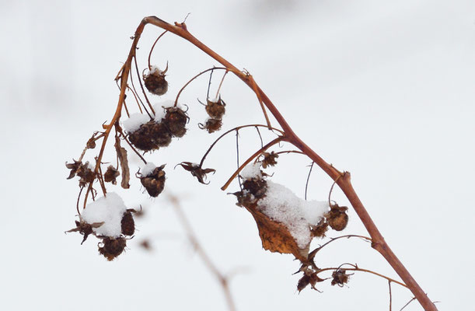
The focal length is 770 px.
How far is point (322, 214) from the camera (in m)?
0.382
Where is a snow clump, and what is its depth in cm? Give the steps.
Location: (106, 214)
Opposite edges: (99, 235), (113, 192)
Size in pixels = sqrt((113 - 99)^2 + (235 - 192)^2) = 45 px
Physical size: about 2.2 cm
Distance = focal length * physical size / size in pixels = 770 * 2.2 / 45 = 37.6 cm
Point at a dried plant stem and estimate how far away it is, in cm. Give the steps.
Location: (363, 270)
Opposite edges: (319, 270), (408, 287)
Size in pixels = sqrt((408 - 319)^2 + (287 - 270)^2) = 91 px
Physical size: about 4.5 cm
Distance = focal length * physical size / size in pixels = 770 * 4.5 / 91 = 38.1 cm
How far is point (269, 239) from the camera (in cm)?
39.1
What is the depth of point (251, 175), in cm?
38.2
